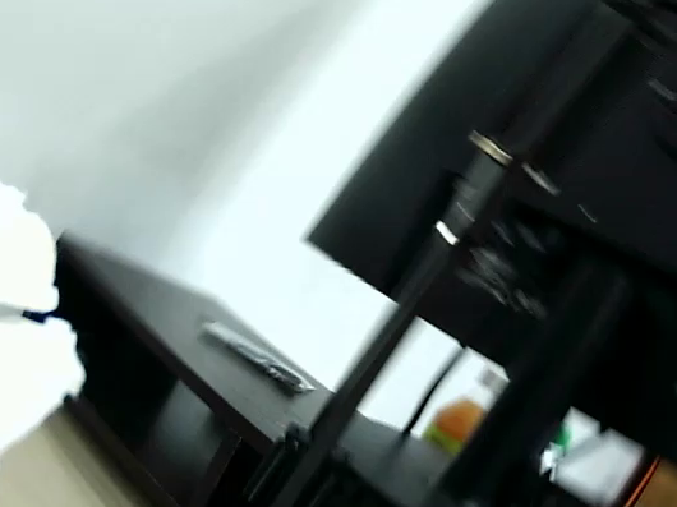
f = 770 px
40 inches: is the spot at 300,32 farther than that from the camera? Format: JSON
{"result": false}
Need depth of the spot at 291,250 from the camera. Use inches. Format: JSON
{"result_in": 33.3}
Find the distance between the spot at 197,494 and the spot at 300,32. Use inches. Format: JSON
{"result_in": 19.0}
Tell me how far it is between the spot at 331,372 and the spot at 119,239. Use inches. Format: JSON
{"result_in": 14.6}
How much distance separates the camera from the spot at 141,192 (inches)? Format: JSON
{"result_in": 27.0}
